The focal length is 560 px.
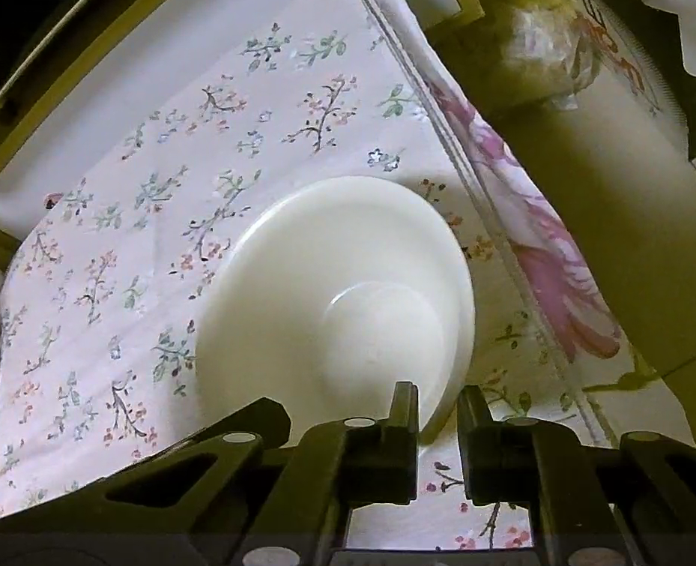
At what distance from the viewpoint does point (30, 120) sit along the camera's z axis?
0.40 metres

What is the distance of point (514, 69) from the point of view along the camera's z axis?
544 mm

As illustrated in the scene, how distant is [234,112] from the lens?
359 mm

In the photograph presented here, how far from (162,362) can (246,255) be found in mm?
128

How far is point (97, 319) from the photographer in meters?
0.35

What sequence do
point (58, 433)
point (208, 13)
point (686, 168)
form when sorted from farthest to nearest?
1. point (686, 168)
2. point (208, 13)
3. point (58, 433)

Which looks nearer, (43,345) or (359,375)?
(359,375)

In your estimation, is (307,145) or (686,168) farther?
(686,168)

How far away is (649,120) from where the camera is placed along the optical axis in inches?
20.63

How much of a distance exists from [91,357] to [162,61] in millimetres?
227

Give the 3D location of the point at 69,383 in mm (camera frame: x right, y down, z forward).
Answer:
(-196, 70, 349)

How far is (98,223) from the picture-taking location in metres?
0.40

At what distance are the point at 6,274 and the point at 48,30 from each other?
0.27 meters

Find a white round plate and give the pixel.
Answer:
(322, 291)

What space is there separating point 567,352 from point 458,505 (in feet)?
0.23

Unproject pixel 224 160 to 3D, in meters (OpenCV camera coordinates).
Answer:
(-0.080, -0.077, 0.343)

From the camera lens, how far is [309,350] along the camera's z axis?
212 millimetres

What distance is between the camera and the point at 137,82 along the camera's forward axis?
0.41 m
